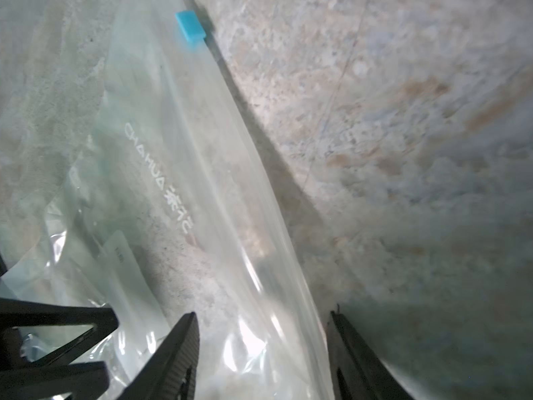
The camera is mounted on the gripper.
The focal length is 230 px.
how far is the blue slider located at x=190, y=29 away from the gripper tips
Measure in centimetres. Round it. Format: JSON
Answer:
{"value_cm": 13}
